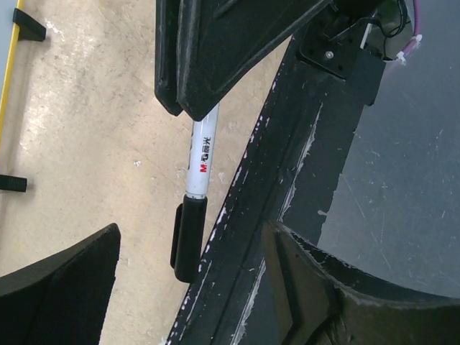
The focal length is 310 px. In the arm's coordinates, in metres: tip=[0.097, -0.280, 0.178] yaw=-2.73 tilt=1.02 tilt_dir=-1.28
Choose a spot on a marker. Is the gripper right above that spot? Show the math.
Marker: at (190, 217)
Going straight down, the gripper lands at: (196, 225)
Gap right in the image ≈ -0.005 m
Gap up in the image ≈ 0.003 m
Image right, in the arm's axes = (cos(yaw), sin(yaw)) = (cos(-2.73), sin(-2.73)) = (-0.916, -0.400)
Image up, in the arm's axes = (-sin(yaw), cos(yaw)) = (0.400, -0.916)
Move = gap right × image right + gap up × image up = -0.005 × (-0.916, -0.400) + 0.003 × (0.400, -0.916) = (0.006, -0.001) m
Target = tip + move = (0.097, -0.280) + (0.006, -0.001) = (0.103, -0.281) m
Length of the move = √(0.006² + (-0.001)²) = 0.006 m
Lined up (within 0.02 m)? 0.006 < 0.02, so yes
